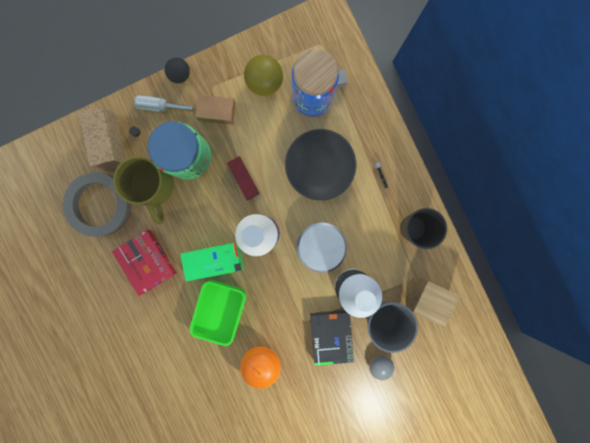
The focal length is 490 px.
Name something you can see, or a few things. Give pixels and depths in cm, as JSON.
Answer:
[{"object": "bowl", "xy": [320, 165], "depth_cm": 84.7}, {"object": "box", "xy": [332, 337], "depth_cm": 82.1}, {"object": "jar", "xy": [314, 82], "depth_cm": 70.3}, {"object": "bottle", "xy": [257, 235], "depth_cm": 65.5}]

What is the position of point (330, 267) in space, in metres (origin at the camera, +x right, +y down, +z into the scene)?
(0.060, 0.077, 0.815)

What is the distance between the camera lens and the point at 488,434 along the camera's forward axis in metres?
0.851

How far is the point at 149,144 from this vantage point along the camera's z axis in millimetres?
744

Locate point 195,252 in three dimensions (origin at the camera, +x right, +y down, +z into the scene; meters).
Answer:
(-0.166, 0.051, 0.805)

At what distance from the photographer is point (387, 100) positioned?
85.4cm

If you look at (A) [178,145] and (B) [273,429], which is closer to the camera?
(A) [178,145]

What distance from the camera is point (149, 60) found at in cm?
165.1

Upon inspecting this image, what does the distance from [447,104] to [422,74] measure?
136 mm

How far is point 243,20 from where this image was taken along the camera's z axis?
165.1 cm

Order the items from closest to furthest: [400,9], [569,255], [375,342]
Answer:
[375,342] → [569,255] → [400,9]

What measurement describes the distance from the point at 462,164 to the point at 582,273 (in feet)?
1.628

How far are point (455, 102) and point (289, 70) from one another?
0.647 metres

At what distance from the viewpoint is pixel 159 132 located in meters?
0.744

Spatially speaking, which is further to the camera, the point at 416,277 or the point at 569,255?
the point at 569,255

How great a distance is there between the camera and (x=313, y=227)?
81.5cm

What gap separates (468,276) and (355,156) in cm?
28.8

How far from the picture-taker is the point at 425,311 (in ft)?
2.607
